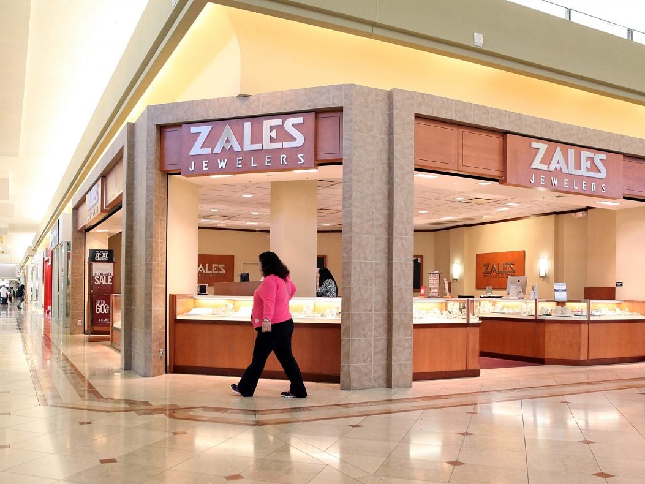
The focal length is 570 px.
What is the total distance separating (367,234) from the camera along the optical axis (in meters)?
6.75

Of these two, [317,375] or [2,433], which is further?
[317,375]

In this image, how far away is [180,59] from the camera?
8.21 meters

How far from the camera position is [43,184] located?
62.0 ft

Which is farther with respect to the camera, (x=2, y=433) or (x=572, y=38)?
(x=572, y=38)

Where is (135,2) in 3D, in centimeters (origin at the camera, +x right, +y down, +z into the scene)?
(-260, -334, 797)

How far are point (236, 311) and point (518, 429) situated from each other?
166 inches

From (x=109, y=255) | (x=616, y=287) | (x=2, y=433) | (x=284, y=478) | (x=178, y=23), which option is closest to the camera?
(x=284, y=478)

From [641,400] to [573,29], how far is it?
5.38 metres

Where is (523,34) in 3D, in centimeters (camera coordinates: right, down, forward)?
(282, -292, 788)

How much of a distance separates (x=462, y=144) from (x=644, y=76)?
403 cm

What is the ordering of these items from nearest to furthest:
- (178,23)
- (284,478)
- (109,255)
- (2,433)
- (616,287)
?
(284,478)
(2,433)
(178,23)
(616,287)
(109,255)

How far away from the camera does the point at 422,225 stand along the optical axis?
17416 mm

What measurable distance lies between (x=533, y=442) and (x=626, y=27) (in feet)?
24.4

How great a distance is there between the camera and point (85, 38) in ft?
28.2

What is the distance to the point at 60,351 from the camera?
10927 millimetres

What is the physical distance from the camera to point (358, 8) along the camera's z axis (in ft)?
21.8

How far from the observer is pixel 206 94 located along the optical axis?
826 centimetres

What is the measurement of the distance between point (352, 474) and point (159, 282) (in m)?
4.84

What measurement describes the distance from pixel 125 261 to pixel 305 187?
293 centimetres

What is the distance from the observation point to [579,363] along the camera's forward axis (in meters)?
9.19

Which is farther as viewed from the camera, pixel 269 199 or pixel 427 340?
pixel 269 199

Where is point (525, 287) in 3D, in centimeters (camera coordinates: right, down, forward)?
(398, 90, 1101)
